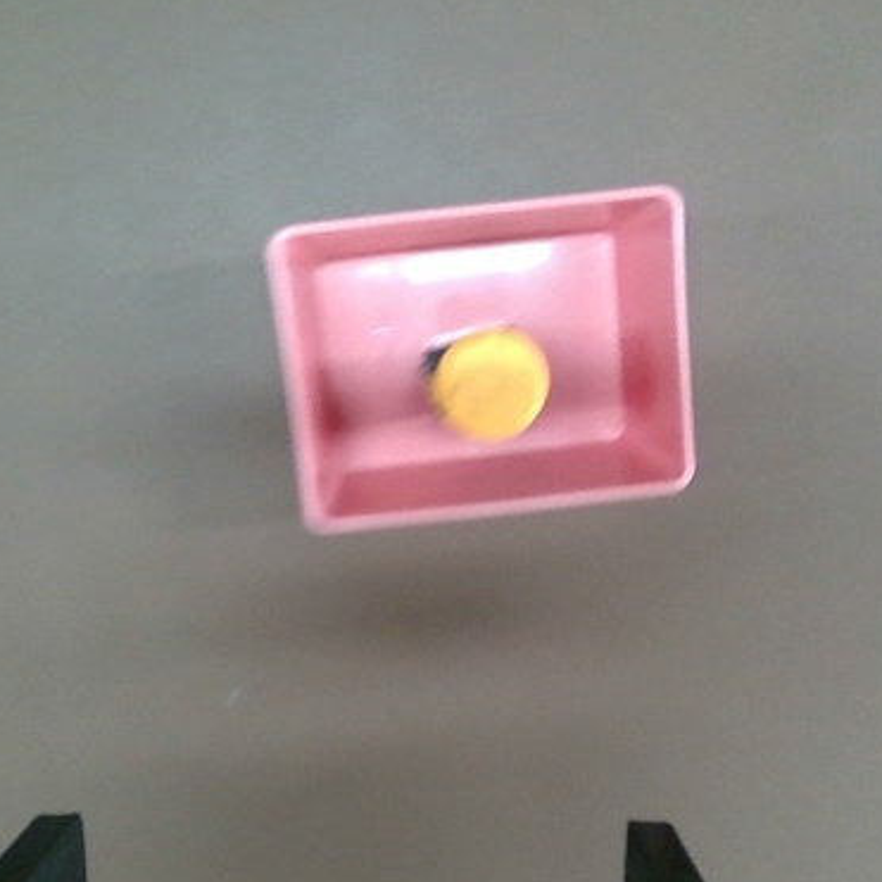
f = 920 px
In this photo, is the pink tray located at (578, 269) on the left or the right side of the gripper?
(a) right
(b) left
Answer: (a) right
Does the yellow button lie more than 40 cm away from the gripper's fingertips in a direct line?
(a) Yes
(b) No
Answer: (b) No
So if the arm pushes the gripper 10 cm forward, do the fingertips end up past the pink tray located at (578, 269) or not?
(a) No
(b) Yes
Answer: (a) No
which way vertically in the image should the gripper go to move toward the pink tray located at (578, 269), down or up?
(a) up
(b) down
Answer: (a) up
